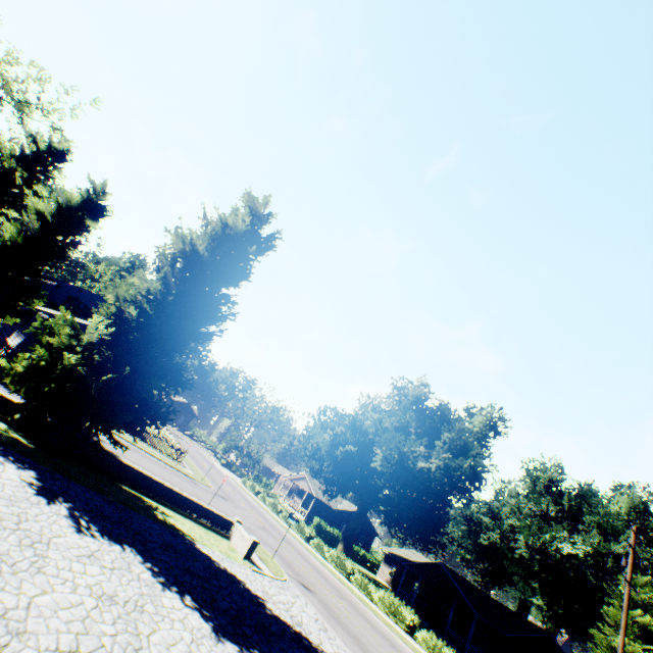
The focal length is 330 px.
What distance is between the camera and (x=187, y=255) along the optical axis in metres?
16.0

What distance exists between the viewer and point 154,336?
53.0 feet

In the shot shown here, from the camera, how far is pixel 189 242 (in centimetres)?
1589

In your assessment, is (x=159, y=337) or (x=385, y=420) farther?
(x=385, y=420)

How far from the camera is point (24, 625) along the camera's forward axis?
5477 millimetres

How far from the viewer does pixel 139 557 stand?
9.98 metres

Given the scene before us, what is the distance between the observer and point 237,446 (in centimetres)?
6456

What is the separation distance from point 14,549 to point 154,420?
26.5 ft

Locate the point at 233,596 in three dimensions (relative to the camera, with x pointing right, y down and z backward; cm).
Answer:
(-330, 954, -1155)

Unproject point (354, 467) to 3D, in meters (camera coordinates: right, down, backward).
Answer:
(3.11, 15.66, -36.19)

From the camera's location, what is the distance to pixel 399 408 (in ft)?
142

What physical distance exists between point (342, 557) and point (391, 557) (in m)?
22.0

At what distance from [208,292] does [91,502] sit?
9393mm

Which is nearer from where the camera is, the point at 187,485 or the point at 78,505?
the point at 78,505

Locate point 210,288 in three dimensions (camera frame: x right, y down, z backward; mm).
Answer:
(-5730, -1893, -16156)

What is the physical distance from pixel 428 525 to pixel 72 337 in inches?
1334

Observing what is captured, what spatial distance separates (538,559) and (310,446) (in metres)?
30.2

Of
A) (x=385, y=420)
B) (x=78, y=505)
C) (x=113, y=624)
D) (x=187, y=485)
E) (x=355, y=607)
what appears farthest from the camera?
(x=385, y=420)

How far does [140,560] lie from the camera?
9.85 m

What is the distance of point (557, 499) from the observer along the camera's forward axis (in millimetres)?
43812

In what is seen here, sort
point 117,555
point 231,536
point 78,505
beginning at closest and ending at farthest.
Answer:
point 117,555 < point 78,505 < point 231,536

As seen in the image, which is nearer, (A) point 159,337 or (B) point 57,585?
(B) point 57,585

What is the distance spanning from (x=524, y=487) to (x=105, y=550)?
2460 inches
